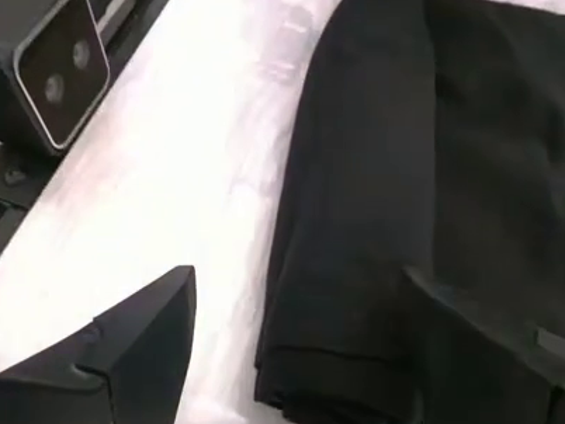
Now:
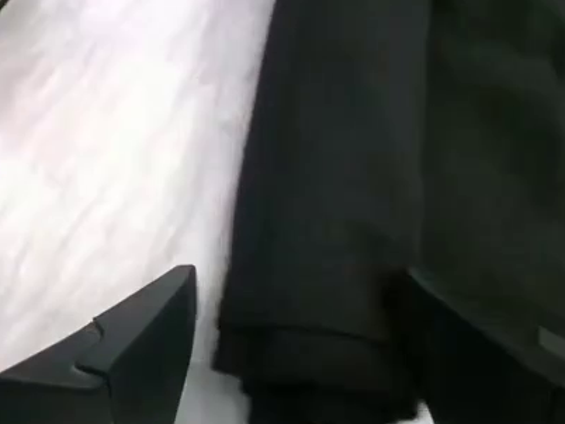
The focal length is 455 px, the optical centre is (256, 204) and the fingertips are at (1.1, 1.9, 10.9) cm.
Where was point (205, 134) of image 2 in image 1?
[253, 216]
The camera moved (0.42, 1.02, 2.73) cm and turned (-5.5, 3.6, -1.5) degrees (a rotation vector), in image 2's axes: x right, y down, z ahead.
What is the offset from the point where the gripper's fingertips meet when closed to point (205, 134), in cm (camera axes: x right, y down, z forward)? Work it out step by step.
In image 1: (253, 216)
Lens distortion: small
Corrected for the turn = (253, 216) rotated by (5.5, -3.6, 1.5) degrees = (225, 172)
Shift in y = 172 - 134 = 38 px
Pixels from centre = 172 - 204 = -32 px
Depth = (focal length * move down - pixels from centre * move ahead) / shift = (455 * 1.02 - (-32) * 2.73) / 38 = (464.1 - (-87.36)) / 38 = 551.46 / 38 = 14.5 cm
Right of the camera = (x - centre x) * depth / focal length = (205 - 256) * 14.5 / 455 = -1.6 cm
Down from the camera = (y - centre y) * depth / focal length = (134 - 204) * 14.5 / 455 = -2.2 cm
Offset = (right, down, depth) - fingertips = (-1.6, -2.2, 14.5) - (1.1, 1.9, 10.9) = (-2.7, -4.1, 3.6) cm
If I closed now, would that point be between the fingertips? no
